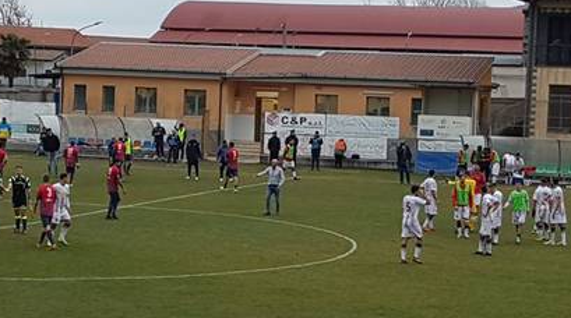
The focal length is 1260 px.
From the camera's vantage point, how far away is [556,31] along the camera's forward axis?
66350 millimetres

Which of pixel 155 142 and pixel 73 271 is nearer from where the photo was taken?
pixel 73 271

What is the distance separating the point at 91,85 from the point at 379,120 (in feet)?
60.4

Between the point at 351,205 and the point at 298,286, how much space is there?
59.8 feet

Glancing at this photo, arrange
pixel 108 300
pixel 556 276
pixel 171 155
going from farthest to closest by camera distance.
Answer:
pixel 171 155 → pixel 556 276 → pixel 108 300

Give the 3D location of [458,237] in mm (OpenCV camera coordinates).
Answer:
(4829, 2203, 35438)

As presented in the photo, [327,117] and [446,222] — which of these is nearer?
[446,222]

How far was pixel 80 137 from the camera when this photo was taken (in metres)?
67.6

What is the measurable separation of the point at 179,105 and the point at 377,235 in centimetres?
3779

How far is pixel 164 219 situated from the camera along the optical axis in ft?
121

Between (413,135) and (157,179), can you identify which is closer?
(157,179)

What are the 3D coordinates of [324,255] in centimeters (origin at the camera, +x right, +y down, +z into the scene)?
(94, 233, 3035)

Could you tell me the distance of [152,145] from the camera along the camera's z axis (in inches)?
2615

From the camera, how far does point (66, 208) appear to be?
30.2 m

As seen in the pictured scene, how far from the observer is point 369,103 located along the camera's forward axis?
68.5 m

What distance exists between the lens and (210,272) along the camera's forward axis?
2684 centimetres

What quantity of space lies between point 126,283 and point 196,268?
275 centimetres

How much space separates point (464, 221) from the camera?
35.7 meters

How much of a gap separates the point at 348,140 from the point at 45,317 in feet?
145

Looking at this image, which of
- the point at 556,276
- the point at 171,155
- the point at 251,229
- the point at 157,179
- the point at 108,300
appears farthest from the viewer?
the point at 171,155

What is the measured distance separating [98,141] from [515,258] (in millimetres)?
39235

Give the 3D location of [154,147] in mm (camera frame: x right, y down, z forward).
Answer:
(-6897, -625, 66171)

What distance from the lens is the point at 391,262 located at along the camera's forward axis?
96.7 feet
